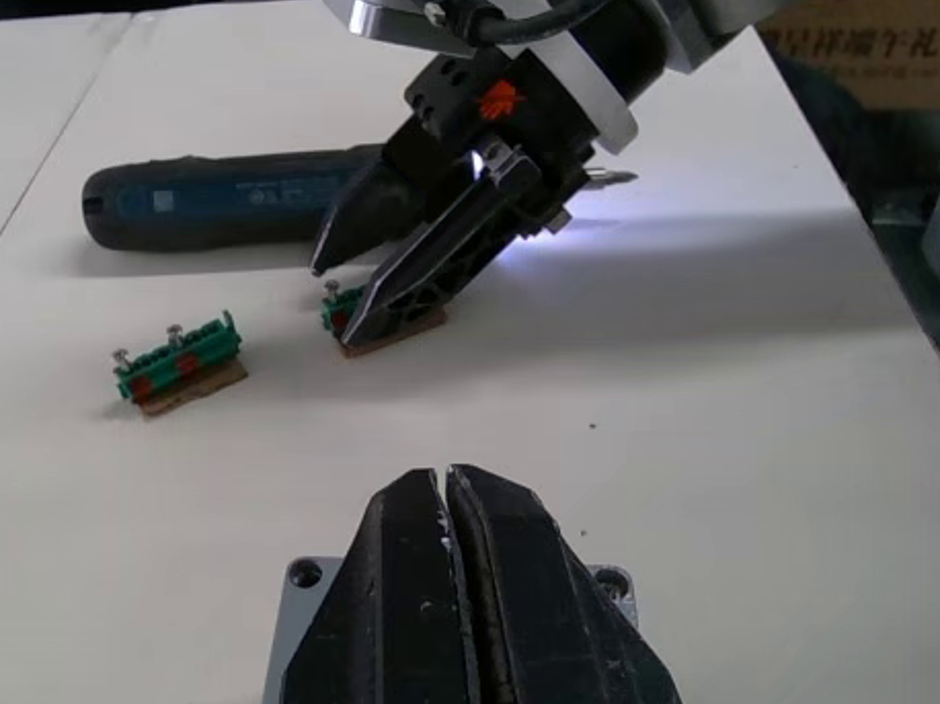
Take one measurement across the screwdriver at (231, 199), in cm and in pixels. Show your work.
Actual size ≈ 3.6 cm
Endpoints: (229, 158), (235, 246)
Apparent size = sqrt((235 - 229)^2 + (246 - 158)^2) = 88 px
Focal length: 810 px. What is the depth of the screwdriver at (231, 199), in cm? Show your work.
Depth = focal length * actual size / apparent size = 810 * 3.6 / 88 = 33.1 cm
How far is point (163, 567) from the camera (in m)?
0.258
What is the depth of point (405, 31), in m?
0.245
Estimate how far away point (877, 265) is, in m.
0.307
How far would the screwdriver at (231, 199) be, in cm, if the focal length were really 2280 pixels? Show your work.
Depth = focal length * actual size / apparent size = 2280 * 3.6 / 88 = 93.3 cm
